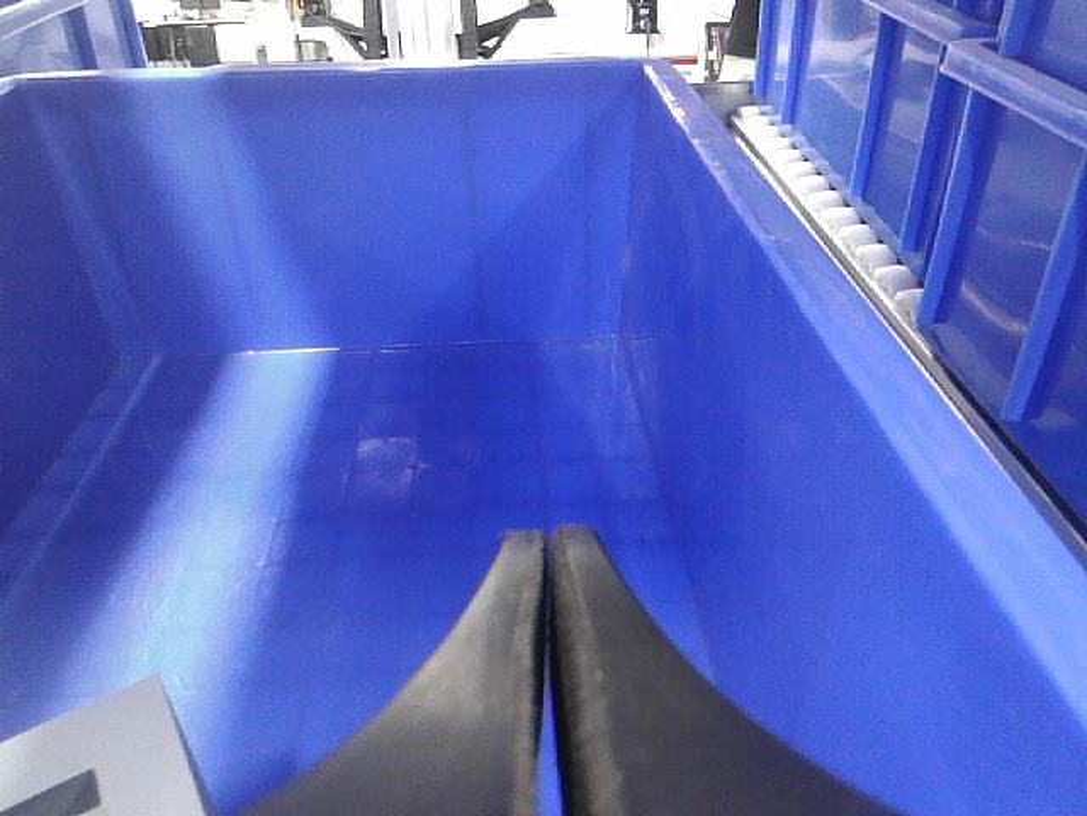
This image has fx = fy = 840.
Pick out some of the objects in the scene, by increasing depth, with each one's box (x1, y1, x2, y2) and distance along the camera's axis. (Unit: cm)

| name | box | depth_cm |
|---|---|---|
| gray plastic object | [0, 677, 212, 816] | 21.0 |
| blue plastic bin | [921, 41, 1087, 517] | 44.7 |
| blue plastic bin | [0, 61, 1087, 816] | 52.6 |
| white roller track | [735, 105, 922, 326] | 63.2 |
| blue plastic bin | [756, 0, 1002, 279] | 67.0 |

